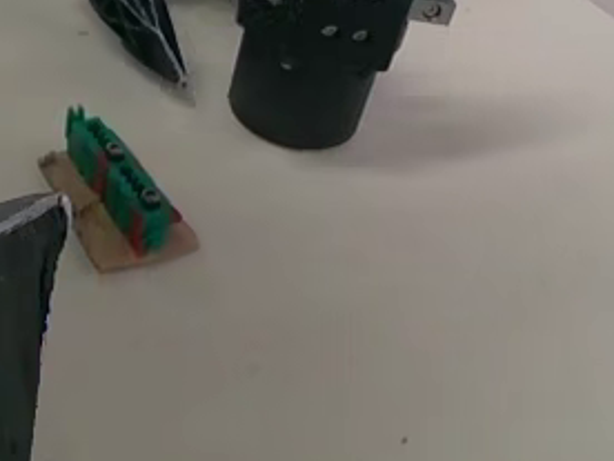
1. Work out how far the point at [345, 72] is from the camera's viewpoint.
approximately 26.9 centimeters
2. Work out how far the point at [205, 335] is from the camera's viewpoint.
approximately 22.2 centimeters
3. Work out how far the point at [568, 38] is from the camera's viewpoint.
approximately 40.3 centimeters
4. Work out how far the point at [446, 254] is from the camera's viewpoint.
approximately 26.9 centimeters
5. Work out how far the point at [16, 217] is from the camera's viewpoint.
approximately 9.1 centimeters
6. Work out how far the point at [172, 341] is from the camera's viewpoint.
approximately 21.8 centimeters
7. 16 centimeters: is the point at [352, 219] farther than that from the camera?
yes
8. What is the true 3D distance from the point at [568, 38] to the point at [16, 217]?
approximately 35.9 centimeters
